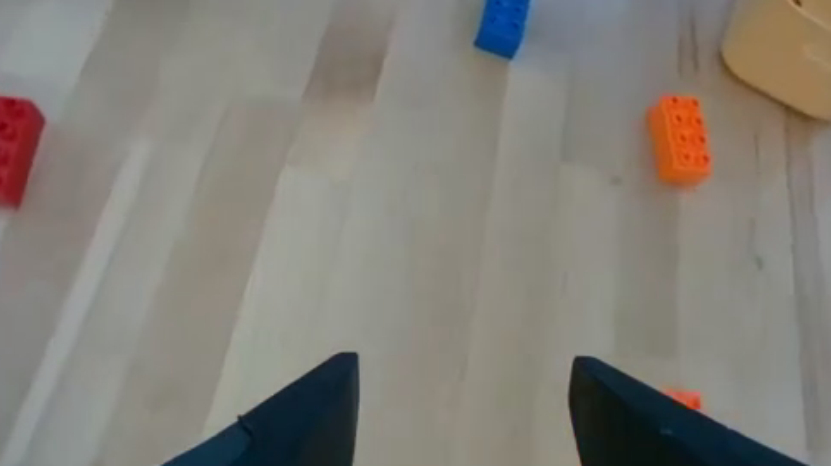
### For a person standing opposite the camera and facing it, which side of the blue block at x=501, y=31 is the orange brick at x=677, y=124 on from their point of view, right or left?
left

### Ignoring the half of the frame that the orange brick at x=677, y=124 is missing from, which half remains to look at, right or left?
right

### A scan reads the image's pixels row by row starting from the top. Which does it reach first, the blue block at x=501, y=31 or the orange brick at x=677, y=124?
the blue block

